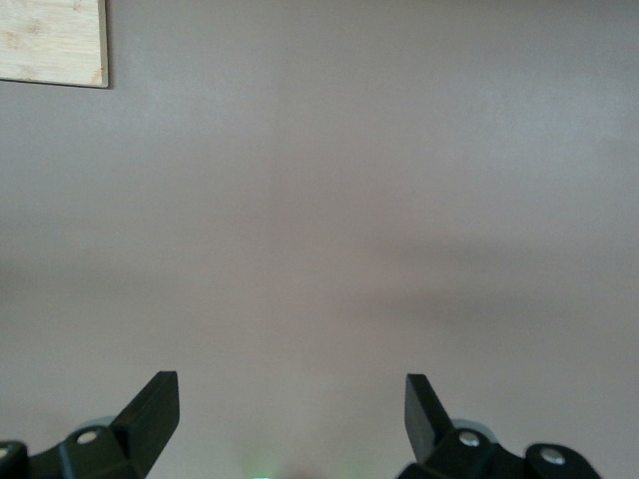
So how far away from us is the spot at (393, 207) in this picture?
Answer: 566 millimetres
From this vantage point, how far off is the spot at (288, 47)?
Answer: 514 millimetres
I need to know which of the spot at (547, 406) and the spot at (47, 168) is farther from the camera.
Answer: the spot at (547, 406)
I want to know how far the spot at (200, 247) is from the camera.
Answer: 578 millimetres
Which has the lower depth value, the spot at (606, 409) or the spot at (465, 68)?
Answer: the spot at (465, 68)
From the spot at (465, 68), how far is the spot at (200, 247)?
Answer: 454 millimetres
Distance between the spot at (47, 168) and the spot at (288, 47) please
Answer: 382 millimetres
